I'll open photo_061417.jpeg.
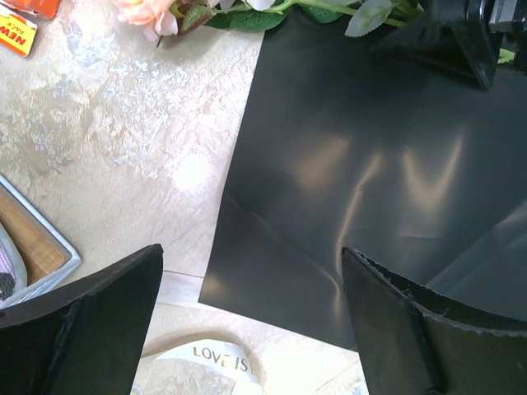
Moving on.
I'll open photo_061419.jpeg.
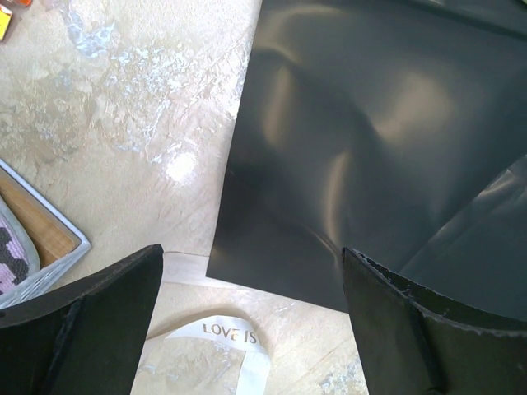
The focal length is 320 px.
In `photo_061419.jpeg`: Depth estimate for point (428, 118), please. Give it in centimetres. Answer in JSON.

{"result_cm": 26.2}

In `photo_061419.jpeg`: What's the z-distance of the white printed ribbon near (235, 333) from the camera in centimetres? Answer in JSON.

{"result_cm": 26.6}

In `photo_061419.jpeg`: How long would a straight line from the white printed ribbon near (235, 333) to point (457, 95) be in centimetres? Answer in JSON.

{"result_cm": 26.9}

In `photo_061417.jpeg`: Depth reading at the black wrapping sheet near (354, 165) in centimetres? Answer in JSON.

{"result_cm": 24.6}

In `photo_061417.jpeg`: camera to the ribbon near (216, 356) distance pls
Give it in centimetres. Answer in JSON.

{"result_cm": 25.4}

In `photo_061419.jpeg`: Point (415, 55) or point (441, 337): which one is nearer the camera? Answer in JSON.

{"result": "point (441, 337)"}

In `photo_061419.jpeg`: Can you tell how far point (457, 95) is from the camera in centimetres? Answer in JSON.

{"result_cm": 26.0}

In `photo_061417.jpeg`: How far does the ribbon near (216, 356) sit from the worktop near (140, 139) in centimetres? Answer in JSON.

{"result_cm": 17.9}

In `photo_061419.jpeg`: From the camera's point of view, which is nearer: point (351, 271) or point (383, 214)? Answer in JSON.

{"result": "point (351, 271)"}

